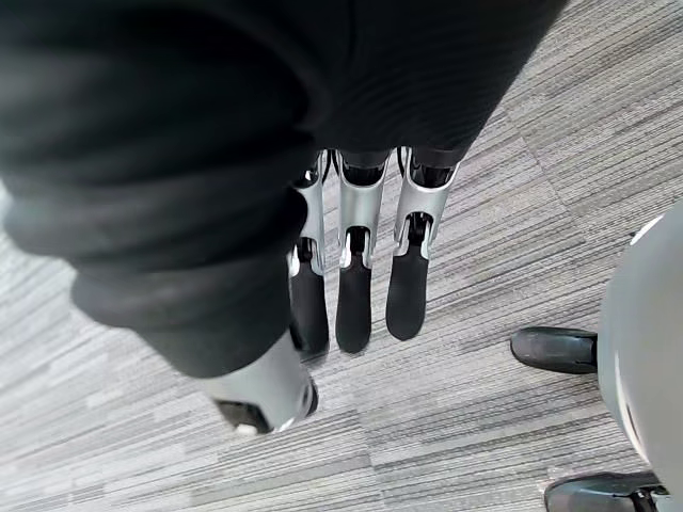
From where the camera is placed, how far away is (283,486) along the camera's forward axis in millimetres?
665

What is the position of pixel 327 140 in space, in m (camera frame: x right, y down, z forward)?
(-0.001, -0.028, 0.071)

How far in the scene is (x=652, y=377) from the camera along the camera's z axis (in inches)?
6.56

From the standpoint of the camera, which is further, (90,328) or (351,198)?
(90,328)

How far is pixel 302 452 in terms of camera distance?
0.660 meters

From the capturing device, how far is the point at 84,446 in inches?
38.04

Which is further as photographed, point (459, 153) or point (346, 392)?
point (346, 392)

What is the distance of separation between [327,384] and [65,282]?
1.147 metres

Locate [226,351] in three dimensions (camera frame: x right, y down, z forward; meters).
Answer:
(-0.020, 0.016, 0.061)

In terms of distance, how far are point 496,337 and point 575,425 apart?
163 millimetres

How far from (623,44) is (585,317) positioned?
48.9 cm

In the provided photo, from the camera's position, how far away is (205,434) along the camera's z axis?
77.4cm

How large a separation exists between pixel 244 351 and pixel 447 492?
0.633 metres

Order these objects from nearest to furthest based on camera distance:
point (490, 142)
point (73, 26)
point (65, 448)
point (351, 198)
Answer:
1. point (73, 26)
2. point (351, 198)
3. point (490, 142)
4. point (65, 448)

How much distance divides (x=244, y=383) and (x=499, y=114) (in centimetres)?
72.1

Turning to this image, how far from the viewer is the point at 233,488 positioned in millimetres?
715

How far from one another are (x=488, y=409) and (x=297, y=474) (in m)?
0.398

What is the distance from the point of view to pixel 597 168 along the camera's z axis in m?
0.534

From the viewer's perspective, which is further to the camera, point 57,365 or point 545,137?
point 57,365

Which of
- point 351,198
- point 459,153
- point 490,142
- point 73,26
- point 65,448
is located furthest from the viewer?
point 65,448

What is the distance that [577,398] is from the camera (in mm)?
492

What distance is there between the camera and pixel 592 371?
476mm

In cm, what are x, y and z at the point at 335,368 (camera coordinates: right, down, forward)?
(0.5, 20.6, 66.4)
